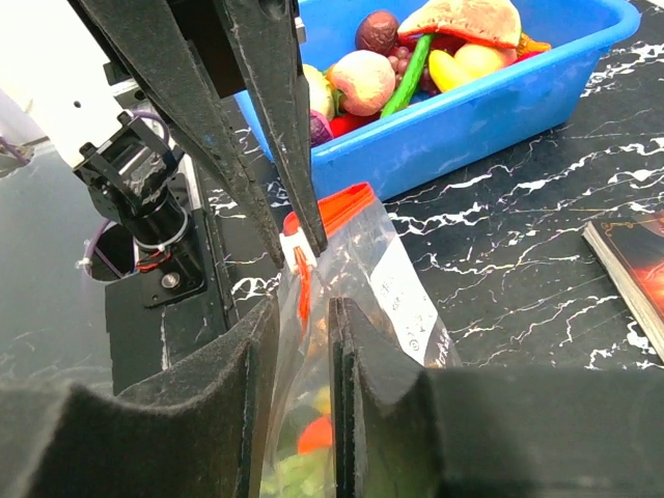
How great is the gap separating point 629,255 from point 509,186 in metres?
0.139

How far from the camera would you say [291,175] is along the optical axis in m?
0.143

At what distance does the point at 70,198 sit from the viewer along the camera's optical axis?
1.995 ft

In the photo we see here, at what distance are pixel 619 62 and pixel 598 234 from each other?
319mm

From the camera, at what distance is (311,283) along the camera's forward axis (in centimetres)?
15.3

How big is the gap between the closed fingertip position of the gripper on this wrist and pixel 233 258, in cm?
35.8

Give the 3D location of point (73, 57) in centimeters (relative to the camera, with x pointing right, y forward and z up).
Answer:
(-22.4, 38.5, 16.6)

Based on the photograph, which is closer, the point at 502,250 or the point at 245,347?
the point at 245,347

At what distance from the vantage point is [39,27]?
365 millimetres

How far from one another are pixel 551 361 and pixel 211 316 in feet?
1.035

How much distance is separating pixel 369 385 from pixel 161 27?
10.6cm

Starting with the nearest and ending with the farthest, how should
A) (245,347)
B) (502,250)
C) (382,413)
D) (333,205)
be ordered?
(382,413) < (245,347) < (333,205) < (502,250)

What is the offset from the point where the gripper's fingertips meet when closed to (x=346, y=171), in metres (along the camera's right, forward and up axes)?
(0.023, 0.279, 0.092)

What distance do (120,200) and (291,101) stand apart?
34.3 cm

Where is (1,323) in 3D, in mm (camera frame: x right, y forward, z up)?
(-370, 493, -83)

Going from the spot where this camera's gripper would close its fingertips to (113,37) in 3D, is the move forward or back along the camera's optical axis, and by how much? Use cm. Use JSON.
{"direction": "back", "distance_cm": 3.3}

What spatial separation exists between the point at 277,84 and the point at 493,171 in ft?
1.400

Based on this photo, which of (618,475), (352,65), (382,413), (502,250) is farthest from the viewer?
(352,65)

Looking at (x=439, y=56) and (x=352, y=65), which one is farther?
(x=439, y=56)

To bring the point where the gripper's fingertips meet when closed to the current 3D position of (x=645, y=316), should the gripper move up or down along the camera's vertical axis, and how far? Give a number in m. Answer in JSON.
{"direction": "down", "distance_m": 0.037}

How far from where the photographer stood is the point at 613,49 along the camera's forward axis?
0.611 m

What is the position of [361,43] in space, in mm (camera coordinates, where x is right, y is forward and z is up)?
(39, 600, 274)

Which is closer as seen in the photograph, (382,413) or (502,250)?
(382,413)

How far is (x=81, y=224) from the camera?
57.2 cm

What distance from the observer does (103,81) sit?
402 mm

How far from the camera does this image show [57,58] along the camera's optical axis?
375 millimetres

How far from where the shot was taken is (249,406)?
0.316 ft
